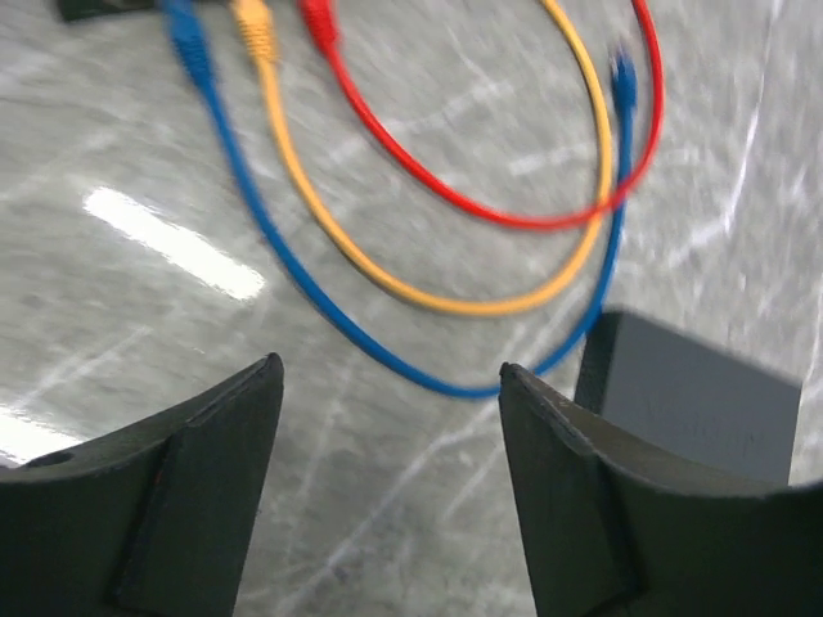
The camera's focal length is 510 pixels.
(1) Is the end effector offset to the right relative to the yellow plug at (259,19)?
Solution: yep
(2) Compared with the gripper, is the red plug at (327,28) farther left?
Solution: yep
